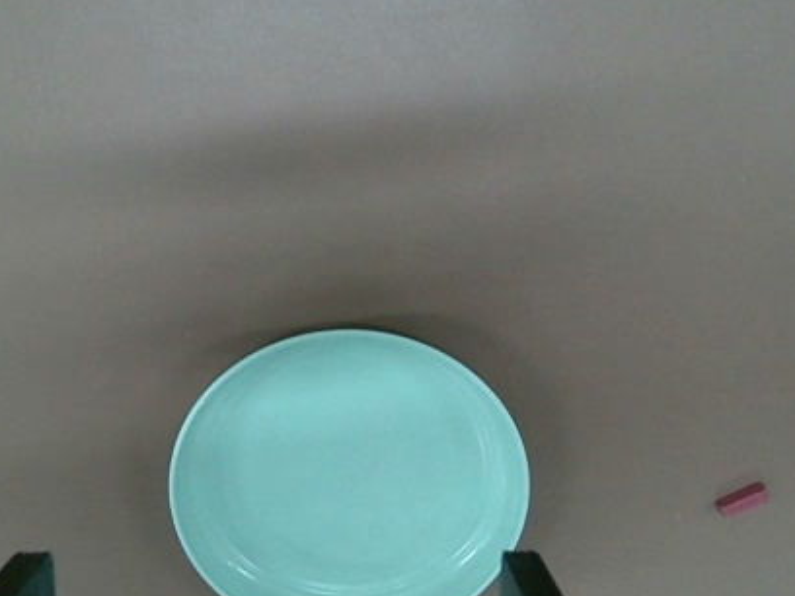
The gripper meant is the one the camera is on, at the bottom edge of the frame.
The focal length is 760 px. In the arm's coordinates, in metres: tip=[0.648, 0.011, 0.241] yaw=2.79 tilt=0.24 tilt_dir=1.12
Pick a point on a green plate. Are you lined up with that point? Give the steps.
Green plate: at (349, 470)
Where the gripper would land: (317, 250)
Offset right in the picture ≈ 0.015 m
Offset up in the picture ≈ -0.129 m
Picture right, in the arm's axes = (cos(yaw), sin(yaw)) = (cos(2.79), sin(2.79)) = (-0.939, 0.344)
Picture up, in the arm's axes = (-sin(yaw), cos(yaw)) = (-0.344, -0.939)
Move = offset right · picture right + offset up · picture up = 0.015 · (-0.939, 0.344) + (-0.129) · (-0.344, -0.939) = (0.030, 0.126) m
Target = tip + move = (0.648, 0.011) + (0.030, 0.126) = (0.678, 0.137) m
Length of the move = √(0.030² + 0.126²) = 0.130 m
Lined up (within 0.02 m)? 0.130 ≥ 0.02, so no
